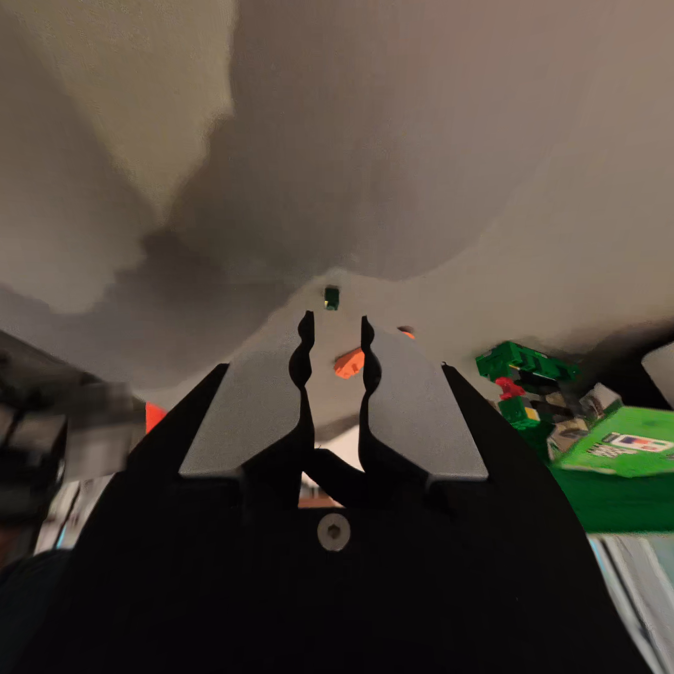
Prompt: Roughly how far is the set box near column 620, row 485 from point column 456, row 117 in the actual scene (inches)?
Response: 17.8 inches

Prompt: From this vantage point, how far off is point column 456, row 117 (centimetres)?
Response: 9.5 centimetres

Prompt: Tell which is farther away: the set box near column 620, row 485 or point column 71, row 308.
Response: the set box near column 620, row 485

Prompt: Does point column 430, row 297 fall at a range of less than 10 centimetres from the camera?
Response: no

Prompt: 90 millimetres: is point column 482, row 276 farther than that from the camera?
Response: yes

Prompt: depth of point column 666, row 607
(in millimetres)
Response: 2580 millimetres

